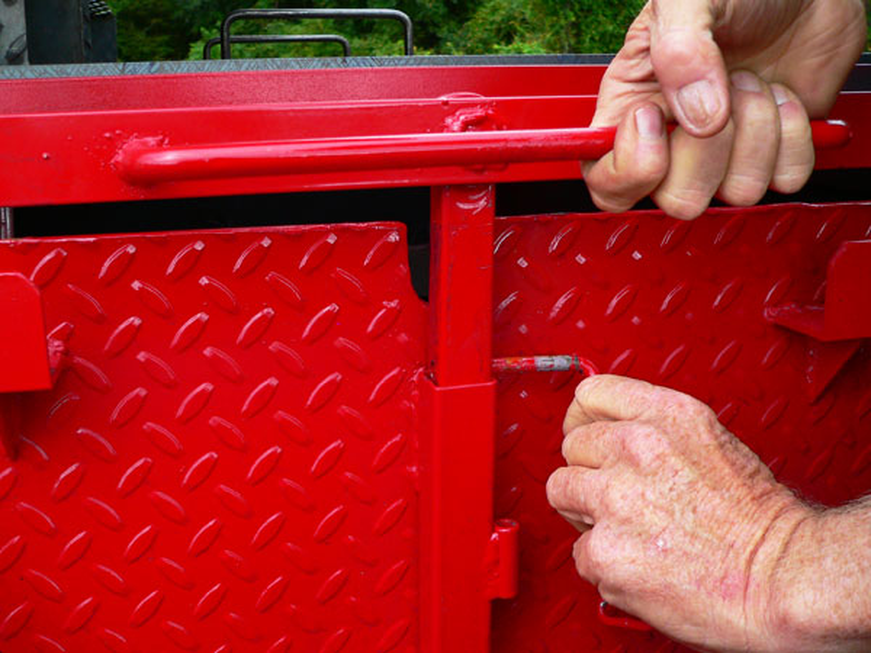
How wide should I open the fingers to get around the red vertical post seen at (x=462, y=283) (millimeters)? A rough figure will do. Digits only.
46
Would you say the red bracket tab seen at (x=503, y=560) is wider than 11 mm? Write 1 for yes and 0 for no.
1
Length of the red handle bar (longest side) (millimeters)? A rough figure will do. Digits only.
492
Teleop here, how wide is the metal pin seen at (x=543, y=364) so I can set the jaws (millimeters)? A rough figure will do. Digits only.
11
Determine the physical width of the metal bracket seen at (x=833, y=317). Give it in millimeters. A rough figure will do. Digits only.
84
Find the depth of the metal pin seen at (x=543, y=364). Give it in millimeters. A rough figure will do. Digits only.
1182
